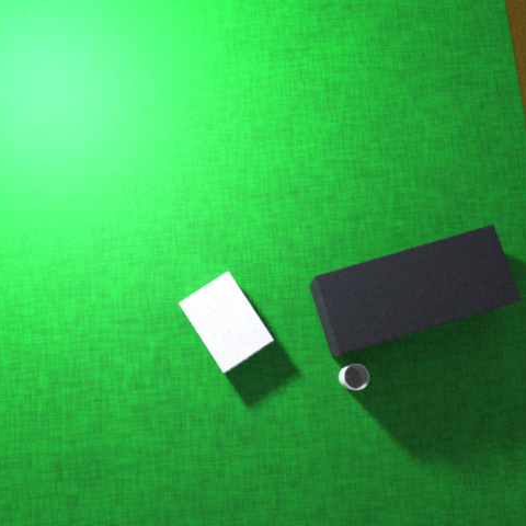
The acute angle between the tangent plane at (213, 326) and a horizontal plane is 0°.
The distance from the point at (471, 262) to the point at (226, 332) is 30 centimeters.
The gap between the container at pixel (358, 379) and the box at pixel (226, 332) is 9 centimeters.
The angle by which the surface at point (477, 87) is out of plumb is 90°.
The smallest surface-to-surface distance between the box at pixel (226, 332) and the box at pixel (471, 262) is 6 centimeters.
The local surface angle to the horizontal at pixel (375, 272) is 0°.
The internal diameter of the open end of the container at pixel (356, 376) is 3 centimeters.
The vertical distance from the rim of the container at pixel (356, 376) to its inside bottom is 5 centimeters.
